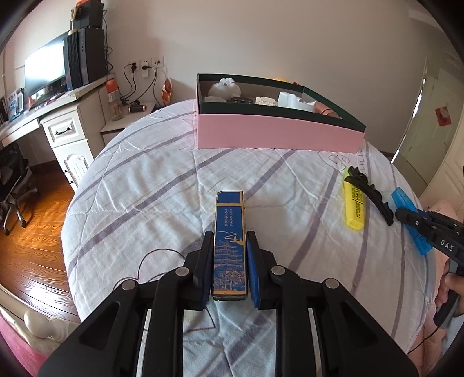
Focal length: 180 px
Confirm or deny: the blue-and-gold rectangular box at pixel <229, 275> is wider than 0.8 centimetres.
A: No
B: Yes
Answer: B
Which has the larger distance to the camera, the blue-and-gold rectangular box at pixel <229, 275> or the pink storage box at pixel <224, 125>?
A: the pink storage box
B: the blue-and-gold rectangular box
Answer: A
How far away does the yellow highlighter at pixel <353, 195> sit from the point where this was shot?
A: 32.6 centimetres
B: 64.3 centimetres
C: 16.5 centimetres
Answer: C
